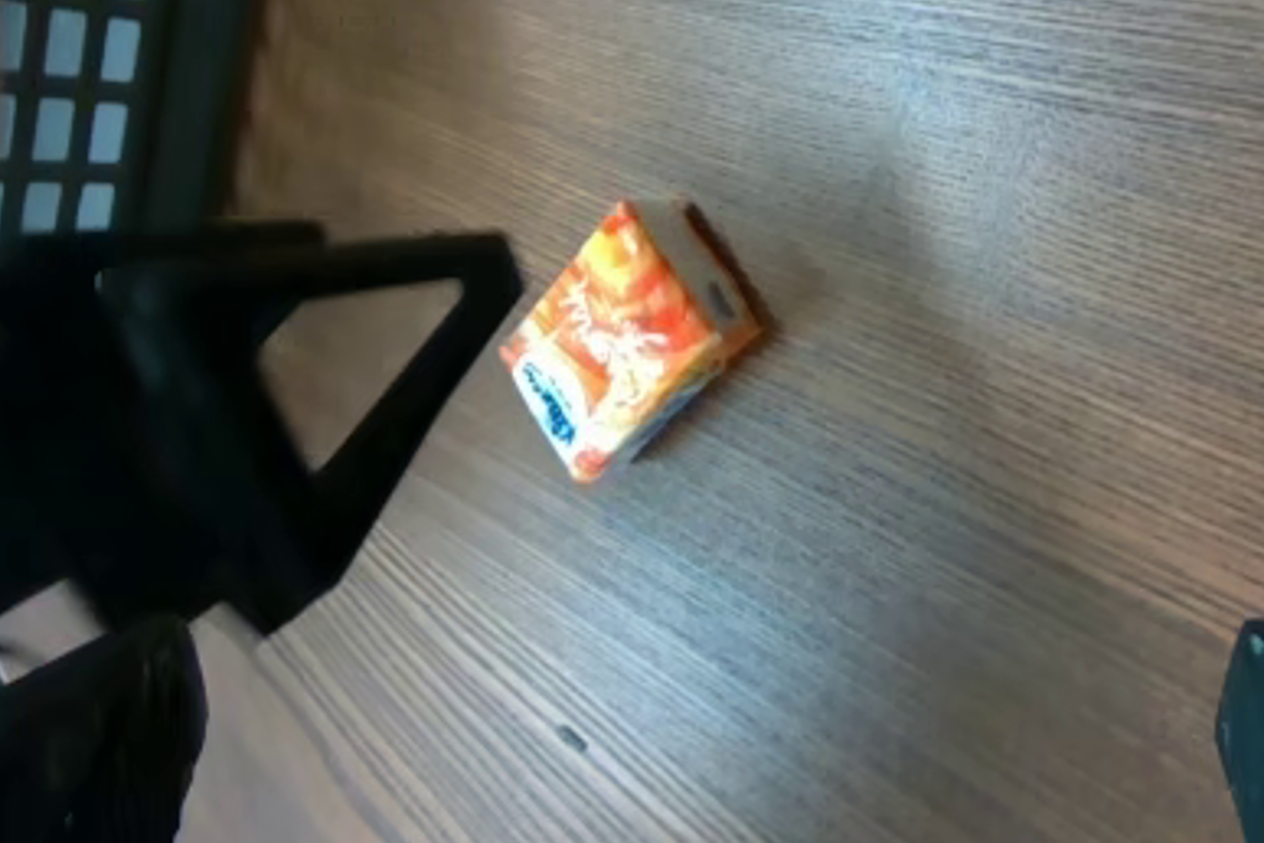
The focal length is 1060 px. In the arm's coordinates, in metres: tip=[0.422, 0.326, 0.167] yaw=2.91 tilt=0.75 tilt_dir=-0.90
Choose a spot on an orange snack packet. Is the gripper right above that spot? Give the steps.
Orange snack packet: at (638, 328)
Going straight down, the gripper lands at: (1177, 444)
Error right in the image ≈ -0.135 m
Error up in the image ≈ 0.023 m
Image right, in the arm's axes = (cos(yaw), sin(yaw)) = (cos(2.91), sin(2.91)) = (-0.973, 0.230)
Image up, in the arm's axes = (-sin(yaw), cos(yaw)) = (-0.230, -0.973)
Move = error right × image right + error up × image up = -0.135 × (-0.973, 0.230) + 0.023 × (-0.230, -0.973) = (0.126, -0.053) m
New position = tip + move = (0.422, 0.326) + (0.126, -0.053) = (0.548, 0.273) m
Length of the move = √(0.126² + (-0.053)²) = 0.137 m
Lined up (within 0.02 m)? 0.137 ≥ 0.02, so no
